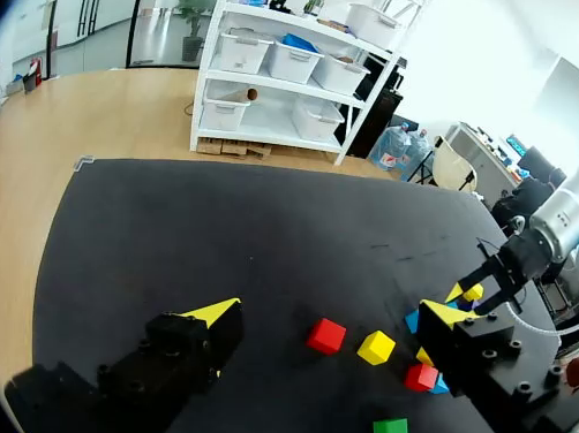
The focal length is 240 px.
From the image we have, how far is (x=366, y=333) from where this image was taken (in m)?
0.28

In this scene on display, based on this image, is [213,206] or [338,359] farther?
[213,206]

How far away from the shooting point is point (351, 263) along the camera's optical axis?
1.175ft

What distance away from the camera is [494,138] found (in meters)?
2.23

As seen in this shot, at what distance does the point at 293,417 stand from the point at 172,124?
2024 millimetres

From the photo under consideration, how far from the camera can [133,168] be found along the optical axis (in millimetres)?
348

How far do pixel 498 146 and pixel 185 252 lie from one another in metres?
3.31

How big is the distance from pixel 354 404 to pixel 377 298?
16.2 cm

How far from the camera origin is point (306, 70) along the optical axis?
128.0 centimetres

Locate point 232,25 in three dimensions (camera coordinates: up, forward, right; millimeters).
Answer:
(1300, 1267, -461)

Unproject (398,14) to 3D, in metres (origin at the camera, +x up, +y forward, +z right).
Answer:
(1.444, 1.135, 0.689)

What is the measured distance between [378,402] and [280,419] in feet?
0.41

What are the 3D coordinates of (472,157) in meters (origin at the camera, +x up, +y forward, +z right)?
(0.892, 2.743, 2.640)

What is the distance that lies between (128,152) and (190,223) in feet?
5.06

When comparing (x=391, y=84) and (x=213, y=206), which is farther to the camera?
(x=391, y=84)

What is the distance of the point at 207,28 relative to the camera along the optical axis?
2.28m

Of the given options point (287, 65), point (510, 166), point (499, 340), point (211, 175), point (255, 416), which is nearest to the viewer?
point (499, 340)

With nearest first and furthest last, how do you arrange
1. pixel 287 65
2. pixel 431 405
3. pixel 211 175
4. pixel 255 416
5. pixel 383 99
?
1. pixel 255 416
2. pixel 431 405
3. pixel 211 175
4. pixel 287 65
5. pixel 383 99

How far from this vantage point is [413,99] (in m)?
2.21

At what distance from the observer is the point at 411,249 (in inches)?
16.47

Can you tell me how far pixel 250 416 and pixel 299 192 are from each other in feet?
1.16

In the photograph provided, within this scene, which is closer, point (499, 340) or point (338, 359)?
point (499, 340)

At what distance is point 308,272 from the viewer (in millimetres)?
328
